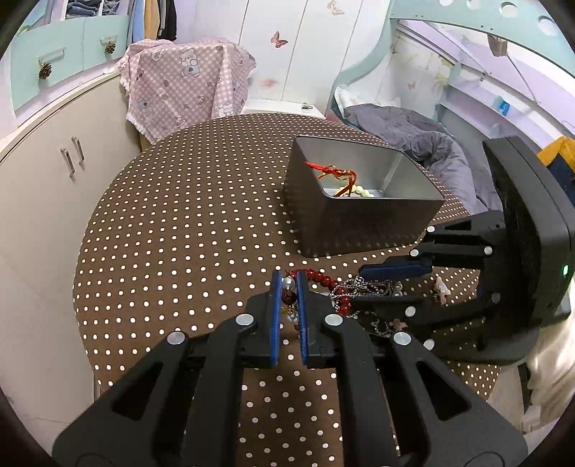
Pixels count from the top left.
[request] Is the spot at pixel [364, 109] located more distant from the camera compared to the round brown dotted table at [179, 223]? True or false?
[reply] True.
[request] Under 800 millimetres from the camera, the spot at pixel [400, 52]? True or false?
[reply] False.
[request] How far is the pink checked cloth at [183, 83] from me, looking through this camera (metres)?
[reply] Around 0.727 metres.
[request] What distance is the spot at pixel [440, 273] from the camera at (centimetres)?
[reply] Approximately 20.3 centimetres.
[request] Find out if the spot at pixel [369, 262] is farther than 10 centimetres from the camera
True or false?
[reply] True.
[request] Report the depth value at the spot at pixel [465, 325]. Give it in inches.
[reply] Its depth is about 3.6 inches.
